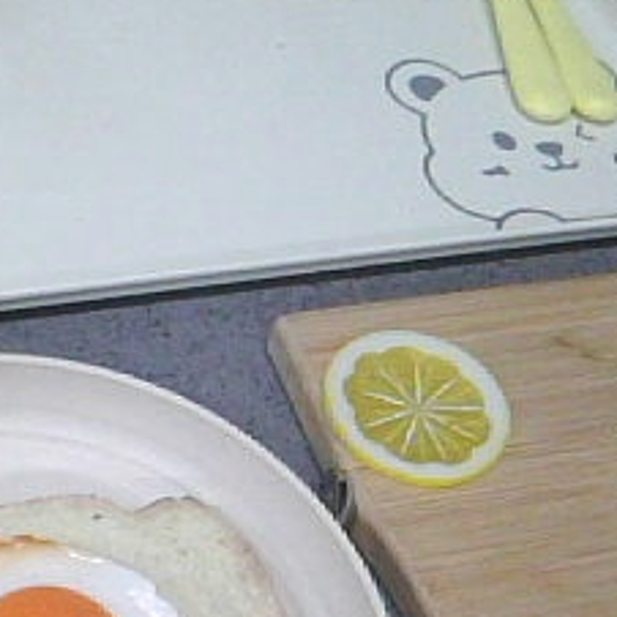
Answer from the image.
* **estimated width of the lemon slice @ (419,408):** 5.7 cm
